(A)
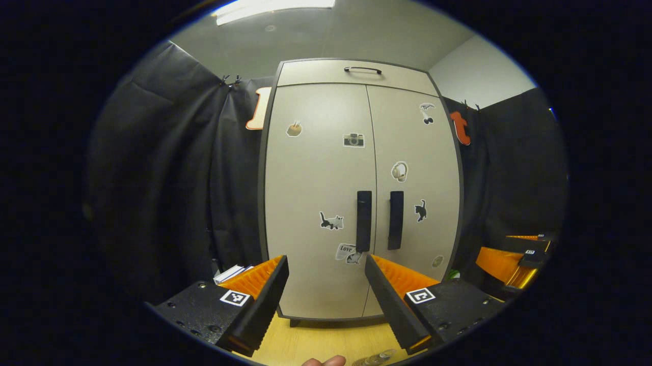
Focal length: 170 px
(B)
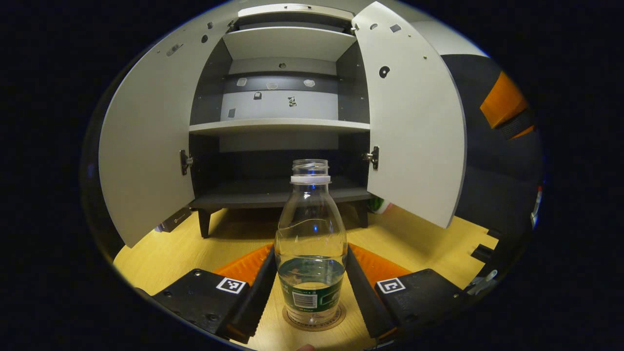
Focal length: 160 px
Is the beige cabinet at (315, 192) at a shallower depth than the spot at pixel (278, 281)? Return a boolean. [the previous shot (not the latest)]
False

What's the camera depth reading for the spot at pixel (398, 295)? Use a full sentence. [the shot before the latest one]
The spot at pixel (398, 295) is at a depth of 2.8 inches.

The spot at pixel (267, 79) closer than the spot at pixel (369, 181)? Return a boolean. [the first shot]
False

